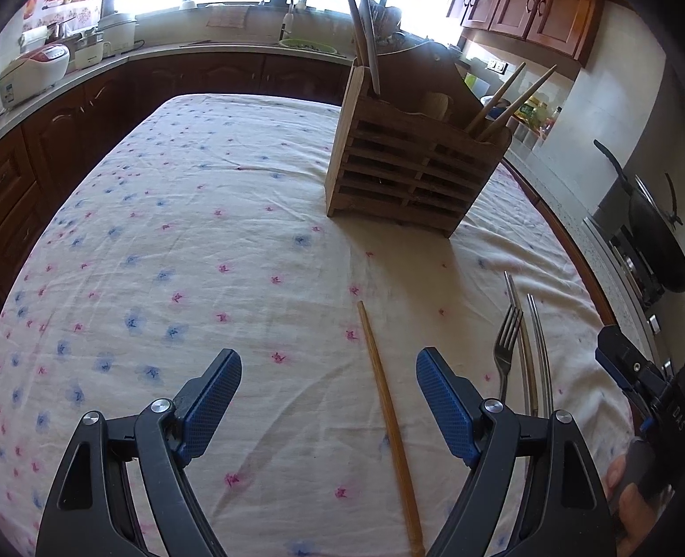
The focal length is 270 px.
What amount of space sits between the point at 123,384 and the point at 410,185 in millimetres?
266

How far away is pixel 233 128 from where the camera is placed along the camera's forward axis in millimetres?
324

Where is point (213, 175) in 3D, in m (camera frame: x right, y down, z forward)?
(-0.132, -0.107, 0.245)

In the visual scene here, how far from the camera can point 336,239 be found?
0.760 feet

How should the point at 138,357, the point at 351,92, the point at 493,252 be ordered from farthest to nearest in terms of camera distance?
the point at 493,252 > the point at 351,92 > the point at 138,357

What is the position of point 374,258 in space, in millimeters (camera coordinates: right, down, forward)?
(27, -17, 230)

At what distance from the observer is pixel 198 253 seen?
0.599ft

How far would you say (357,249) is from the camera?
0.231 m

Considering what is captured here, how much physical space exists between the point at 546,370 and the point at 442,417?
21.4 cm

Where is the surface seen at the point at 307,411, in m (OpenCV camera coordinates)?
(-0.019, 0.075, 0.139)

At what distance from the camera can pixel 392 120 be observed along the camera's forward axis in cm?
18.0

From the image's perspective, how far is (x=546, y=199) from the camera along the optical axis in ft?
1.528

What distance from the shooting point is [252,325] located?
16.2cm

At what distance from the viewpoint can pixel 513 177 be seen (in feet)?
1.861

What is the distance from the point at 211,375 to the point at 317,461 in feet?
0.265

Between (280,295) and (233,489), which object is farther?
(280,295)

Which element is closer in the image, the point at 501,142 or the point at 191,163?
the point at 501,142

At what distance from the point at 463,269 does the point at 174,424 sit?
0.880 feet

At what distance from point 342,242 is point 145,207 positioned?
0.185 meters

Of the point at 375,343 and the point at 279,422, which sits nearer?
the point at 279,422

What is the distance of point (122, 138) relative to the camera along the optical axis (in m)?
0.908

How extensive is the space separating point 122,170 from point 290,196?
209 millimetres

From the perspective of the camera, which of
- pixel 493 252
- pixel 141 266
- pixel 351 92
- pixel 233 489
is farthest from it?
pixel 493 252
